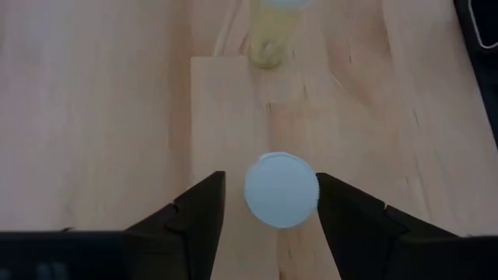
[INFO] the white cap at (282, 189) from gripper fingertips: 24 mm
